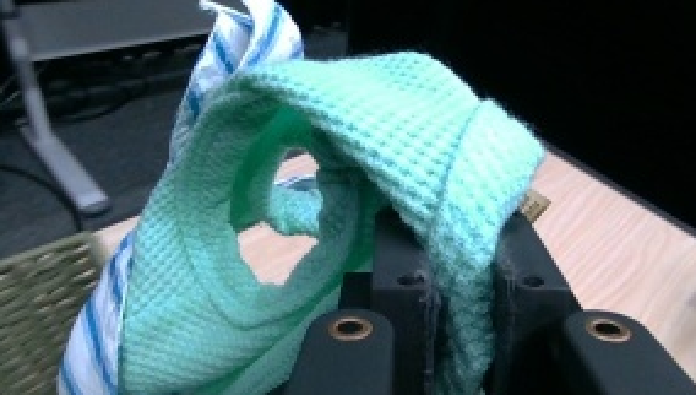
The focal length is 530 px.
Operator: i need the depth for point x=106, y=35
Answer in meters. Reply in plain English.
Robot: Maybe 1.73m.
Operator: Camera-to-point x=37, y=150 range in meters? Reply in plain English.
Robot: 1.61m.
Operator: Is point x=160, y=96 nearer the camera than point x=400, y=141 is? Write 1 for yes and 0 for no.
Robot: 0
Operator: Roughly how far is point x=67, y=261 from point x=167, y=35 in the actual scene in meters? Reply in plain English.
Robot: That's roughly 1.68m.
